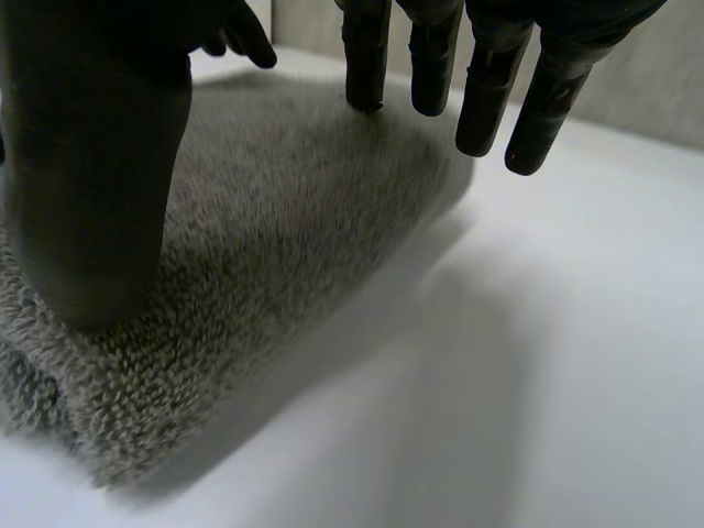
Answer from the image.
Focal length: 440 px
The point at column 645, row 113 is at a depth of 524 mm.
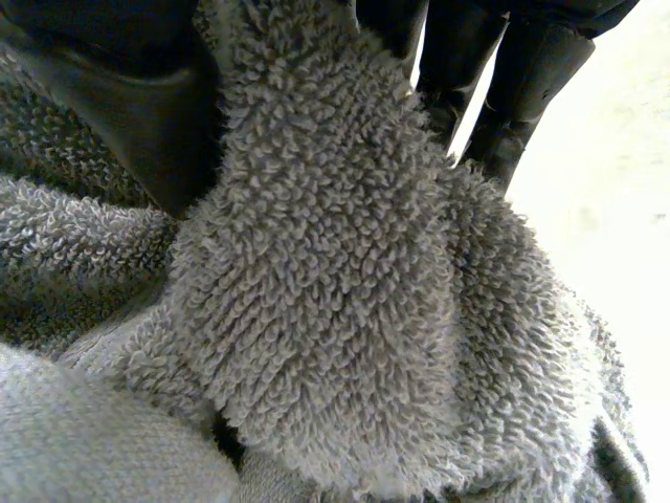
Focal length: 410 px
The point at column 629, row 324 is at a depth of 582 mm.
